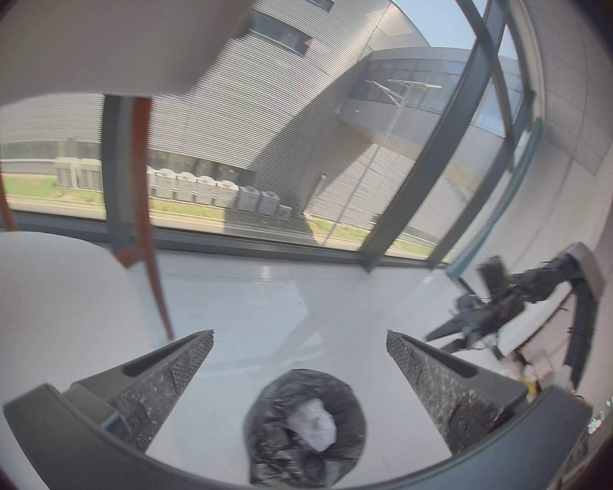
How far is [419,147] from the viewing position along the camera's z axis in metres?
1.006

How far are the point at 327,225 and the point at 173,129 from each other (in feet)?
3.008

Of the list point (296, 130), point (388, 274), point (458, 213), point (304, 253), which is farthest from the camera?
point (458, 213)

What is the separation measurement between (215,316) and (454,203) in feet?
7.732

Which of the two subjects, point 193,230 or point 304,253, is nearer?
point 193,230

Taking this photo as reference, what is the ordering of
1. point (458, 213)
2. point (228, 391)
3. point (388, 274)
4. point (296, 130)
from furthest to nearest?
point (458, 213) > point (388, 274) > point (296, 130) > point (228, 391)

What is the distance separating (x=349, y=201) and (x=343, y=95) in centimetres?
57.5

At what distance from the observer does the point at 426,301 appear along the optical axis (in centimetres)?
146.4

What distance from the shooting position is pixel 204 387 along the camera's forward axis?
38.9 cm

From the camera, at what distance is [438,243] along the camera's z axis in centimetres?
211.1

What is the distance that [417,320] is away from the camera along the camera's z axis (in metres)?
1.158

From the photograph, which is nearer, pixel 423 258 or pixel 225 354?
pixel 225 354

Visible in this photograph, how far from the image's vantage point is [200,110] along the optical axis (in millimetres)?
496

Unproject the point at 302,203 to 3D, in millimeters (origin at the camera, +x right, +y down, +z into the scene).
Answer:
(-19, -218, 938)

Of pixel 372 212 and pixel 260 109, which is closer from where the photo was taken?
pixel 260 109

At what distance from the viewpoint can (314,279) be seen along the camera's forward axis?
1014 millimetres

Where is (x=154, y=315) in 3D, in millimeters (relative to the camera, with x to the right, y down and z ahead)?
(-496, 234, 461)

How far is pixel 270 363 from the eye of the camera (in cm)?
54.8

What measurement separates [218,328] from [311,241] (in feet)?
2.421

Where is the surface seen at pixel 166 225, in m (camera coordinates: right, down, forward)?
(-0.628, -0.089, 0.692)

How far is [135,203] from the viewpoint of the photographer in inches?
7.34

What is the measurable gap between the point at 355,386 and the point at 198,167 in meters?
1.062

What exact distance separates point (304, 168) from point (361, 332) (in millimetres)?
843
